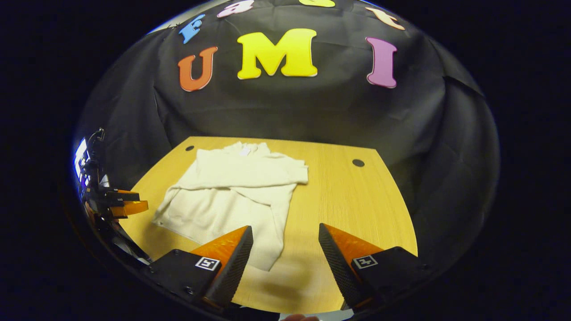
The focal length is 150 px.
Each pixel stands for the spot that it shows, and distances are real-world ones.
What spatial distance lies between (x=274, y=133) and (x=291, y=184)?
364mm

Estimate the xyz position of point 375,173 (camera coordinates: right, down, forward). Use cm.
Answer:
(36.3, 4.1, 49.7)

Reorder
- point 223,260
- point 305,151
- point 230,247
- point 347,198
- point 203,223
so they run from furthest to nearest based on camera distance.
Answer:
point 305,151
point 347,198
point 203,223
point 230,247
point 223,260

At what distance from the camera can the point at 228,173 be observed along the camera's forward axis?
47.3cm

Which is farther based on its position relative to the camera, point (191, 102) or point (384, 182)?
point (191, 102)

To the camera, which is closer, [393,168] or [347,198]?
[347,198]

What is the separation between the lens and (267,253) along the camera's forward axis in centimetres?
26.0

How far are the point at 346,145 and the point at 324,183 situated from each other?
1.114 feet

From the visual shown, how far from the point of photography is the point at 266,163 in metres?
0.525

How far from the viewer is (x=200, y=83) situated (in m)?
0.551

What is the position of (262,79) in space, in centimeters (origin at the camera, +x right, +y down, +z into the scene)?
(-10.5, -43.0, 52.3)

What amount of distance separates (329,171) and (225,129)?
603mm

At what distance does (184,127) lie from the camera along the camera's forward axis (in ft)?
2.462

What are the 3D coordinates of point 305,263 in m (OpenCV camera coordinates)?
(0.043, 0.250, 0.242)

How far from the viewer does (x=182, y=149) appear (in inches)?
26.40

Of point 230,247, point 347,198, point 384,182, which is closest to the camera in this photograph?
point 230,247

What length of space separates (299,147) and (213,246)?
60.4 cm

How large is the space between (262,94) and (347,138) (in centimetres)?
47.6

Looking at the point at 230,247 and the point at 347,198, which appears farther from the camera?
the point at 347,198

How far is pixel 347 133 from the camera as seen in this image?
640mm

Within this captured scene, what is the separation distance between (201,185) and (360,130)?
2.381ft

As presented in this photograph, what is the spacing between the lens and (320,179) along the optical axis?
476 mm

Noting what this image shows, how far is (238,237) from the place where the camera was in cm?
11.4
